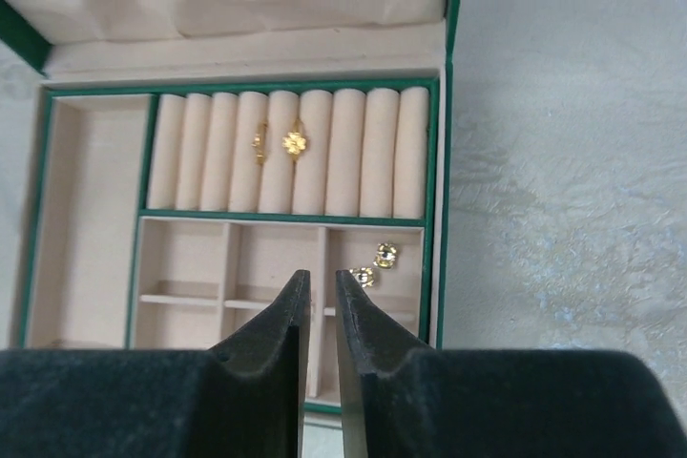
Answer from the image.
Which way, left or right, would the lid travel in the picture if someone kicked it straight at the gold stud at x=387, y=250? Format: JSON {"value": "right"}
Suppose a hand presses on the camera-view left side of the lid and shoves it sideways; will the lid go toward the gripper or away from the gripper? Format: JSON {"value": "toward the gripper"}
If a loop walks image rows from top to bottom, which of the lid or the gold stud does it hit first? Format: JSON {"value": "the lid"}
